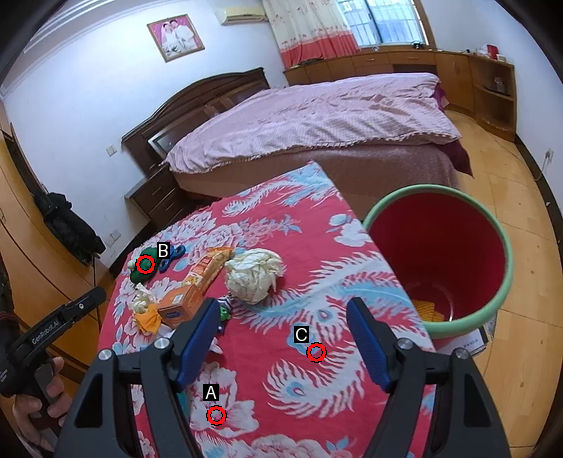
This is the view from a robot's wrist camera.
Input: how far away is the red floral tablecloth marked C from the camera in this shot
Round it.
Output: About 18 centimeters from the camera.
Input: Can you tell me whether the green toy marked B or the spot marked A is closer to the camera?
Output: The spot marked A is nearer the lens.
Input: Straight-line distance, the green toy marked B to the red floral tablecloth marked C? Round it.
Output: 37 centimeters or so.
